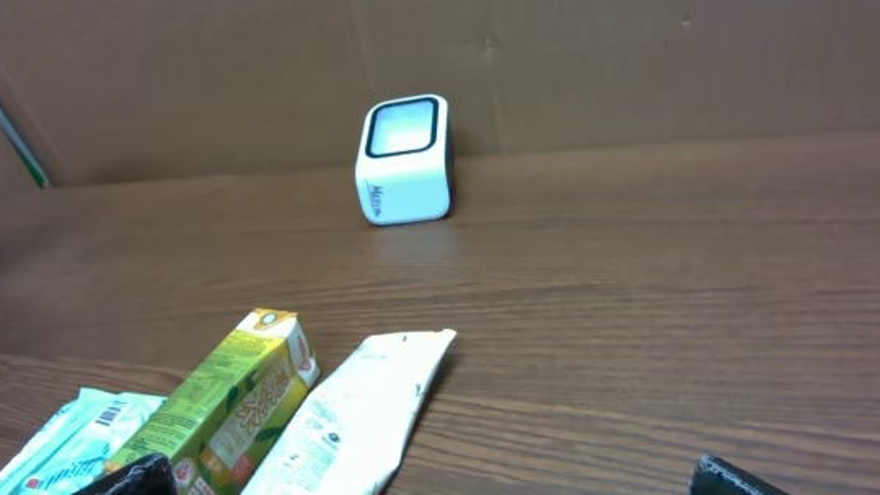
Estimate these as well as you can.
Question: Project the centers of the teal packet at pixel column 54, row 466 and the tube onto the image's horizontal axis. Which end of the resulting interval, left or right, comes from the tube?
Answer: right

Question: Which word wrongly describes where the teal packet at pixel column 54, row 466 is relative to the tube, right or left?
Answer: right

